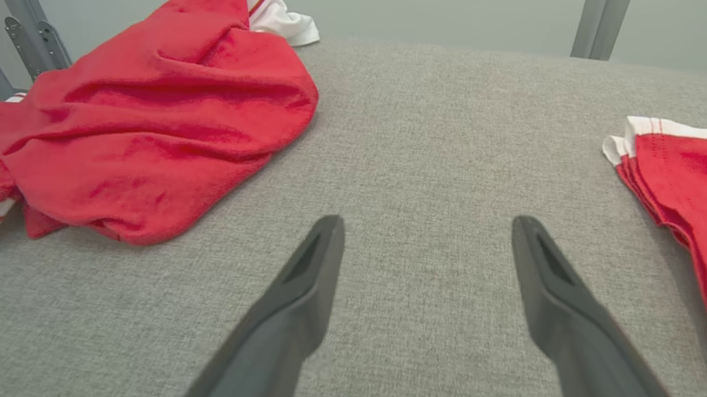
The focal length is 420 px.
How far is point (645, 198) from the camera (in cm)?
22.1
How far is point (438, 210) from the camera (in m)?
0.219
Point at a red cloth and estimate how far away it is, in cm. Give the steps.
Position in the image: (142, 130)
Edges: (21, 195), (295, 54)
Size in pixels = √((295 − 21)² + (195 − 54)²) = 308 px
True size ≈ 16.4 cm
Distance = focal length × true size / size in pixels = 420 × 16.4 / 308 = 22.4 cm
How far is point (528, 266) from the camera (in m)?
0.090
